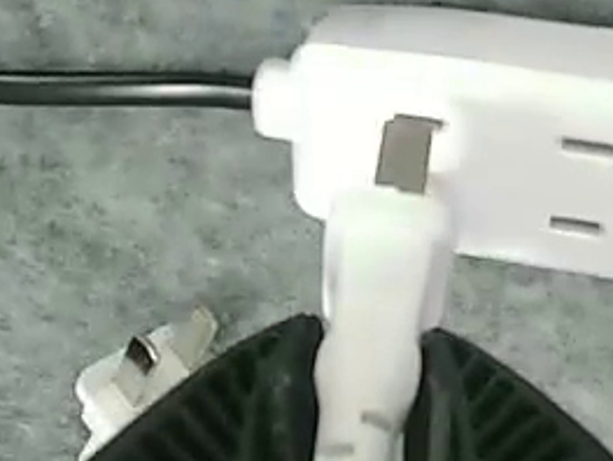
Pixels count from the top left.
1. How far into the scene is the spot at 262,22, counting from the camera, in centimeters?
About 15.3 centimeters
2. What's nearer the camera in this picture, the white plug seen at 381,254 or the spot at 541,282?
The white plug seen at 381,254
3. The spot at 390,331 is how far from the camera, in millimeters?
About 118 millimeters
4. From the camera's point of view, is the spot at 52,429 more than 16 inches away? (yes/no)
No
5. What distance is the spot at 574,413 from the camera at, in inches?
About 7.4 inches
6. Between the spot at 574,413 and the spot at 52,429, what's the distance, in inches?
About 4.1 inches
